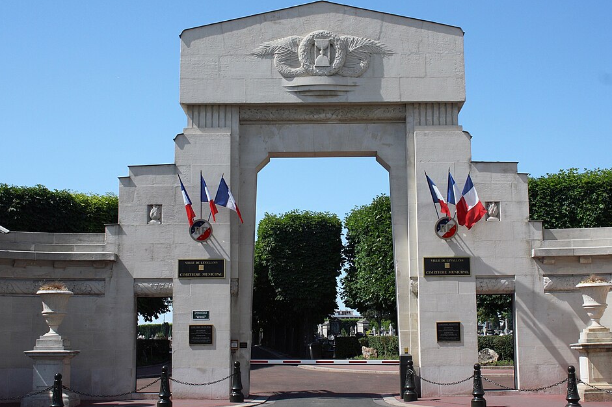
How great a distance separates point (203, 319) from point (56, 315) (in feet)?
12.8

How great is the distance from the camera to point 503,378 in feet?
86.4

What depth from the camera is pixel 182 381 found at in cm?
2060

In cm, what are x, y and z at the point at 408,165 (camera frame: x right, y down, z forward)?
(302, -112, 2166)

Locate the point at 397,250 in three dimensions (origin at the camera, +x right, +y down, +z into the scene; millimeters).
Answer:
(2708, 1392, 21776)

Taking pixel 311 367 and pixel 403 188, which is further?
pixel 311 367

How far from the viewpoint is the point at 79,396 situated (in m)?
19.4

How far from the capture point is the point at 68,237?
71.8 feet

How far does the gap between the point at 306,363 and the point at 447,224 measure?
9.30 metres

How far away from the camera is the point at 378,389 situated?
81.1 feet

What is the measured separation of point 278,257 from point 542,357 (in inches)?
972

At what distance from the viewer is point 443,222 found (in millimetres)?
20921

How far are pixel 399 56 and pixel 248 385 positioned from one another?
1045 cm

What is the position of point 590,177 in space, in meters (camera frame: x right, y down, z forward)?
(12.25, -1.11, 31.62)

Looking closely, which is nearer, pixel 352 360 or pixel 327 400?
pixel 327 400

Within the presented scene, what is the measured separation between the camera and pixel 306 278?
142 feet

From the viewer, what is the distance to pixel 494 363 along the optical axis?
33827mm

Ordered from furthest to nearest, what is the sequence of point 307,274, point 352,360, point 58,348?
point 307,274, point 352,360, point 58,348

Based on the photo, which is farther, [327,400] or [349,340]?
[349,340]

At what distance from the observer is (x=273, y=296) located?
160 feet

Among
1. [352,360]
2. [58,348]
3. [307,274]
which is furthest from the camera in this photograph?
[307,274]

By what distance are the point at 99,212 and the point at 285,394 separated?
17.2 meters

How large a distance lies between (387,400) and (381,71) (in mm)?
9343
